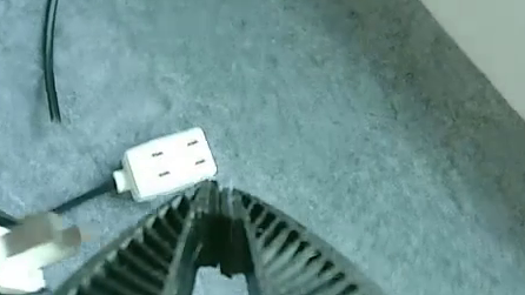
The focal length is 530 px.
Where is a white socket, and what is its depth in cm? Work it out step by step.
Position in the image: (163, 163)
Edge pixels: (117, 181), (209, 150)
Apparent size = sqrt((209 - 117)^2 + (181 - 150)^2) = 97 px
True size: about 5.4 cm
Distance = focal length * true size / apparent size = 530 * 5.4 / 97 = 29.5 cm
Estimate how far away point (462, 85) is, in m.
0.45
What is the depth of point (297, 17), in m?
0.40
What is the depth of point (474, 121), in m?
0.44
